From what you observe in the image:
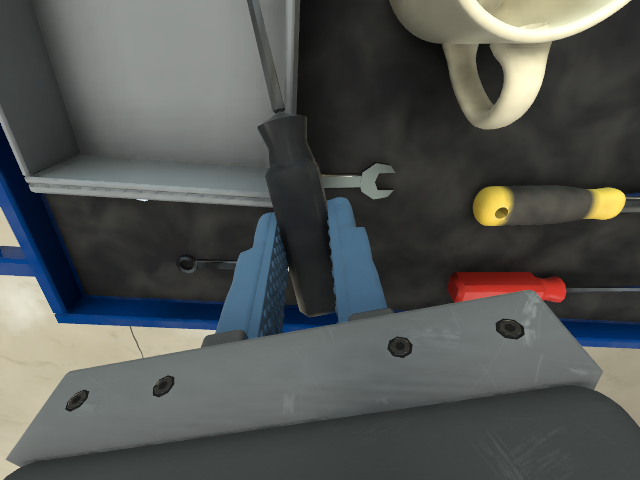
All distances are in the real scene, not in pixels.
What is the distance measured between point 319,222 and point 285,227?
0.015 meters

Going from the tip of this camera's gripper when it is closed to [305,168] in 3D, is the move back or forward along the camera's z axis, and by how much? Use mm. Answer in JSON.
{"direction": "back", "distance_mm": 24}

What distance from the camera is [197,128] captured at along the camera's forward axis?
20.5cm

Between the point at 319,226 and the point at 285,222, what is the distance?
0.049 feet

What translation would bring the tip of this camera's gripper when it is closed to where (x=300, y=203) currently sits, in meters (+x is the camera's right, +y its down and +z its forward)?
(-0.002, -0.007, -0.021)

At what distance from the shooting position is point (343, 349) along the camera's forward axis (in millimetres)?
63

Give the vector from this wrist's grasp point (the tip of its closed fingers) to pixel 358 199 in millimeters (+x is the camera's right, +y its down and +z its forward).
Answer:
(35, -22, 81)

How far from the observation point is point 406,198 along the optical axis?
23.5 centimetres

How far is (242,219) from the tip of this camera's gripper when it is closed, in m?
0.104

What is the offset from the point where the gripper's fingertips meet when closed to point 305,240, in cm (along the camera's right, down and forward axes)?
(0.0, 0.9, -1.8)

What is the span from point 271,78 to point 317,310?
10.4 centimetres

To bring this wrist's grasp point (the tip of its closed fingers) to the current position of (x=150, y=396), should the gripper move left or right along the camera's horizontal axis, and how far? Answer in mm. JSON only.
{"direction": "left", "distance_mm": 29}

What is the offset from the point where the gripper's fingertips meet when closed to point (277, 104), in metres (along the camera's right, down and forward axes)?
(-0.012, -0.050, -0.020)

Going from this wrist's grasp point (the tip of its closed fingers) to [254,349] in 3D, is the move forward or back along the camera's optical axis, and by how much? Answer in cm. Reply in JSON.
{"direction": "back", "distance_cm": 8.6}

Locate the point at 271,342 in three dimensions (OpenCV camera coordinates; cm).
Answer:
(-1.1, 2.3, 6.9)

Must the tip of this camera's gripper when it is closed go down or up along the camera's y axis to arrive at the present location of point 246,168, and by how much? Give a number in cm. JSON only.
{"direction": "up", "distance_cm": 4.1}

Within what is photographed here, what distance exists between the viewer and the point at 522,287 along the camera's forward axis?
25.5 cm

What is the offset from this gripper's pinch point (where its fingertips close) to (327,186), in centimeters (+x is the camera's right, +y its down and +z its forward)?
(1.2, -3.0, 7.2)

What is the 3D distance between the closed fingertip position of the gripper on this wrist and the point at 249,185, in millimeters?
56

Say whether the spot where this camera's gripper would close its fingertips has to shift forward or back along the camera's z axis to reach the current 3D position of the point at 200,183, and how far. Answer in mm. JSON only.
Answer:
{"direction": "forward", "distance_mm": 31}
